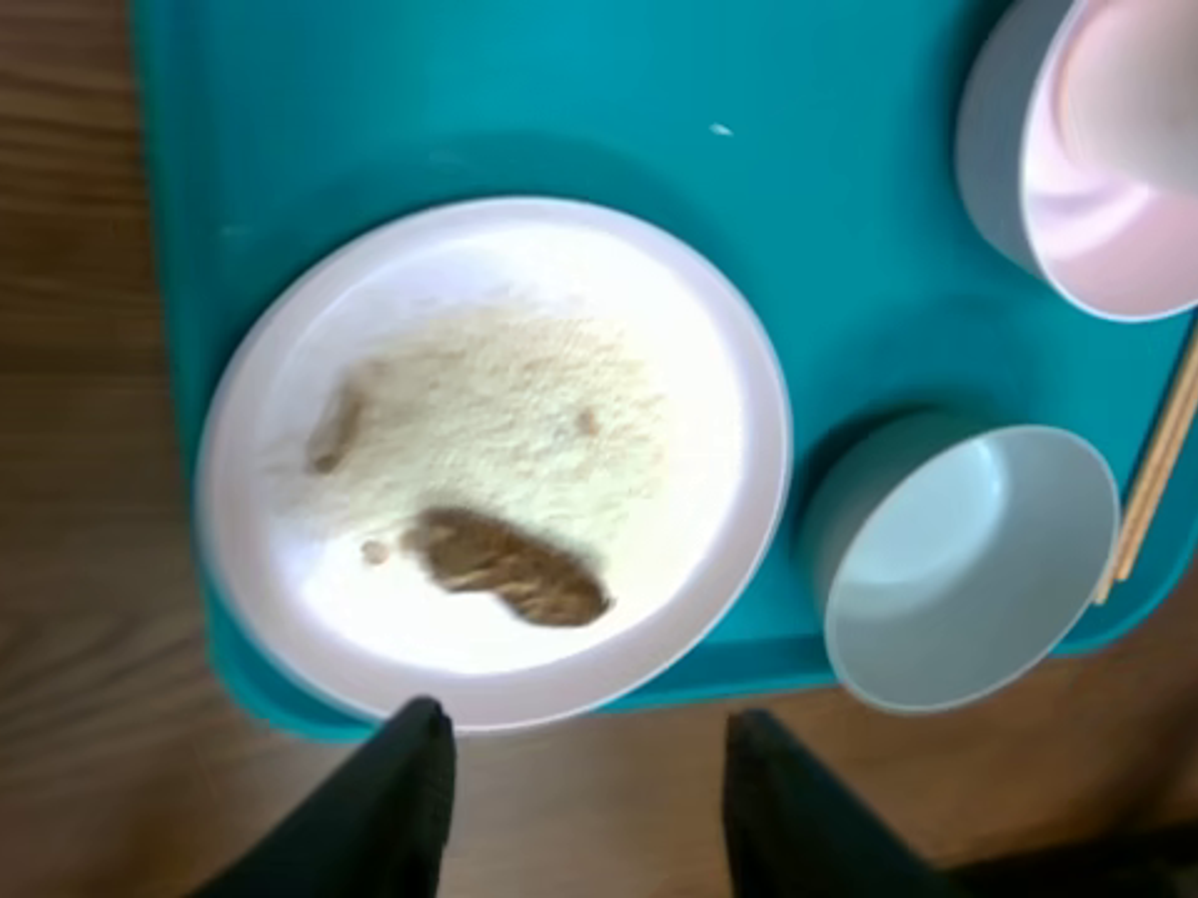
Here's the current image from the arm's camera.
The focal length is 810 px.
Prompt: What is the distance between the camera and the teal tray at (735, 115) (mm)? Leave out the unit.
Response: 249

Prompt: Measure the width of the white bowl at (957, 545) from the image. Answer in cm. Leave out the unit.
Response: 11.9

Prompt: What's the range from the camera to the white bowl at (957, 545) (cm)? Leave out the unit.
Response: 34.4

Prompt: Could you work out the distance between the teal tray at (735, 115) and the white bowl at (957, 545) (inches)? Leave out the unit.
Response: 8.1

